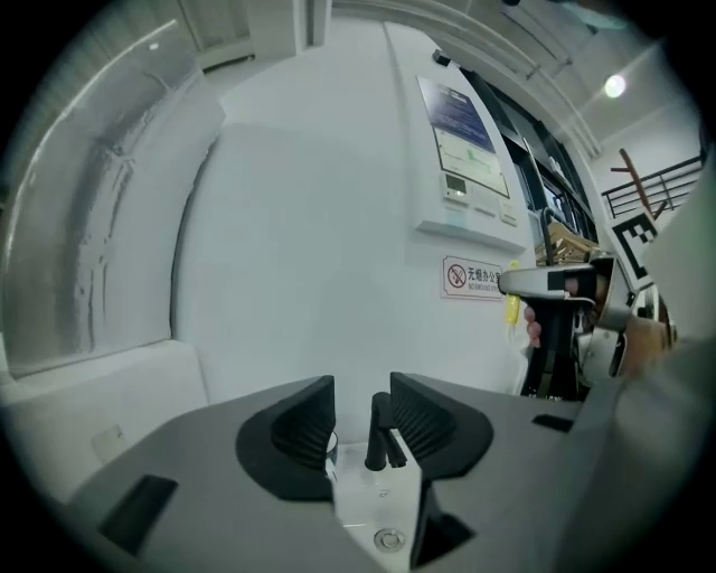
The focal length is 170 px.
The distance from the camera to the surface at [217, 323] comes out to 314 mm.
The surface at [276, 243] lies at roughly 353 mm from the camera.
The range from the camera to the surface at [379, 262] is 394 mm.
